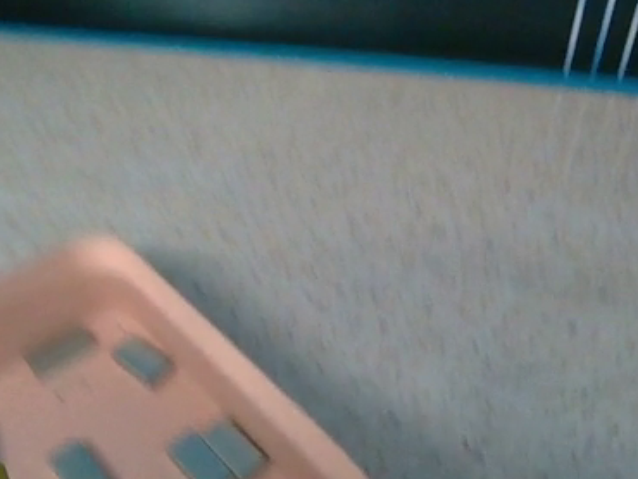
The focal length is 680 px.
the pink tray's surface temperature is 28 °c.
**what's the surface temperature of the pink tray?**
it's 28 °c.

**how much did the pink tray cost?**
i can't tell what it cost from a photo.

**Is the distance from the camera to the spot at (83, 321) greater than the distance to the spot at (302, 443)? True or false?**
True.

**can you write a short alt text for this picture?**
a blurry close-up of a pink tray holding small grey pieces on a speckled light surface with a blue edge.

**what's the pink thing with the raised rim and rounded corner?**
it looks like a shallow plastic tray.

